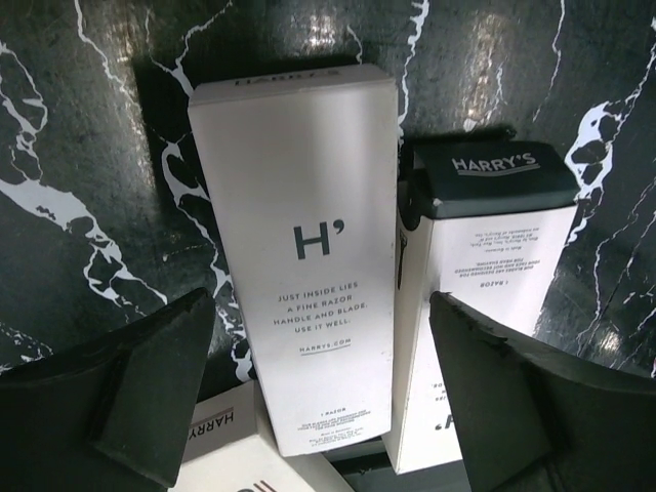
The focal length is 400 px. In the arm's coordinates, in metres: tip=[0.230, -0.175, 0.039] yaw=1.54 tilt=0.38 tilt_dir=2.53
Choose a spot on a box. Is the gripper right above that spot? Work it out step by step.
Box: at (297, 148)
Spot straight below the gripper: (324, 301)
Offset right in the image ≈ -0.009 m
Offset up in the image ≈ 0.061 m
Image right, in the arm's axes = (cos(yaw), sin(yaw)) = (cos(1.54), sin(1.54)) = (0.031, 1.000)
Image up, in the arm's axes = (-sin(yaw), cos(yaw)) = (-1.000, 0.031)
Move = offset right × image right + offset up × image up = -0.009 × (0.031, 1.000) + 0.061 × (-1.000, 0.031) = (-0.061, -0.007) m
Target = tip + move = (0.230, -0.175) + (-0.061, -0.007) = (0.169, -0.182) m
Distance to move = √((-0.061)² + (-0.007)²) = 0.061 m
Lined up (within 0.02 m)? 0.061 ≥ 0.02, so no
